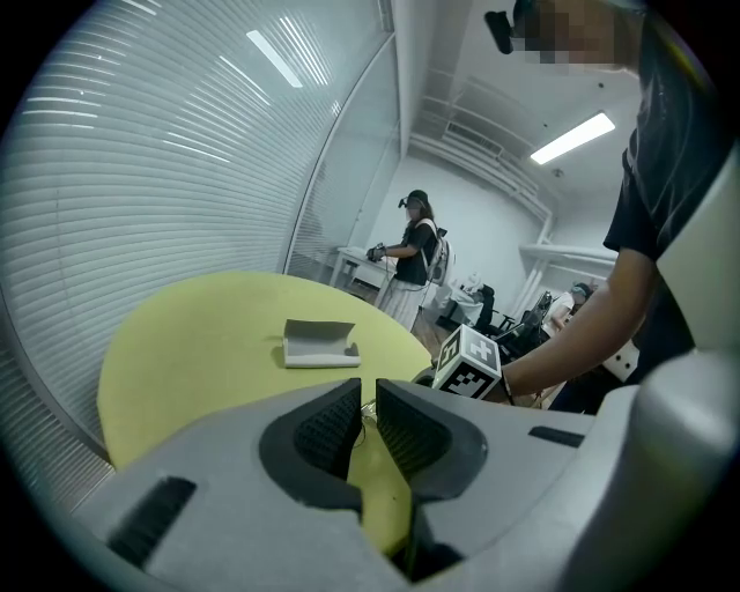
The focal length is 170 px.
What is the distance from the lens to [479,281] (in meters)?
2.87

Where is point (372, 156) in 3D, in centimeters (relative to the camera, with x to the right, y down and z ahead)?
(2.6, -136.4, 147.1)

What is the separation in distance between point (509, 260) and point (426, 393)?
3.88m

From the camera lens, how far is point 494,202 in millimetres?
2585

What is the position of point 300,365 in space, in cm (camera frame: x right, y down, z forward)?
(-13.1, 13.5, 29.9)

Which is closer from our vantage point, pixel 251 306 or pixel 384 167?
pixel 251 306

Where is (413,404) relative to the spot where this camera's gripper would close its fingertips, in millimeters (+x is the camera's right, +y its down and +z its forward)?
(11, -5, -42)

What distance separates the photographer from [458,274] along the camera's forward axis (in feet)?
10.13

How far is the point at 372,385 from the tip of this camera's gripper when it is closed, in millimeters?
266

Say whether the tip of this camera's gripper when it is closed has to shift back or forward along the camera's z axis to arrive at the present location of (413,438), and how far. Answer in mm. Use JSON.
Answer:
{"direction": "back", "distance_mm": 49}

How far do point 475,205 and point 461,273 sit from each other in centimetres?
129.2

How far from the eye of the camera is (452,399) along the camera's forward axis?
0.222 ft

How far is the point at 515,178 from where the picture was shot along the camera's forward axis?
205.6cm

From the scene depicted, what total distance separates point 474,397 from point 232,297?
1.844ft

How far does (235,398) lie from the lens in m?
0.20

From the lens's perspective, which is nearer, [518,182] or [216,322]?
[216,322]

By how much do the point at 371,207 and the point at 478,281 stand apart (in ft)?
7.37

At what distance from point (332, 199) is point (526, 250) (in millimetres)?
3506

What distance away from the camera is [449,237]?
9.626ft

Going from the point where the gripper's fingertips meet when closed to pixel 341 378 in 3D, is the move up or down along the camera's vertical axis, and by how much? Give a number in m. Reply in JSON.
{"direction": "down", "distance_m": 0.116}

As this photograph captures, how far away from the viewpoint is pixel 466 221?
109.93 inches

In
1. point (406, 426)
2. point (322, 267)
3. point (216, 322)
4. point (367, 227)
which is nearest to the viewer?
point (406, 426)

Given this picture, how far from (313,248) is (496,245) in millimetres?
3240

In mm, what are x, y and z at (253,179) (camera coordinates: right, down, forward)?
(-431, -423, 507)

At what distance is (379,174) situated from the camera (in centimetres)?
195.5

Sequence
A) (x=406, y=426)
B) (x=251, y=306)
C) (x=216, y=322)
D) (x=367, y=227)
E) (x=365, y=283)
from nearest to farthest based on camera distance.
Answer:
(x=406, y=426)
(x=216, y=322)
(x=251, y=306)
(x=367, y=227)
(x=365, y=283)

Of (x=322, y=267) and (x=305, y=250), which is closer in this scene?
(x=305, y=250)
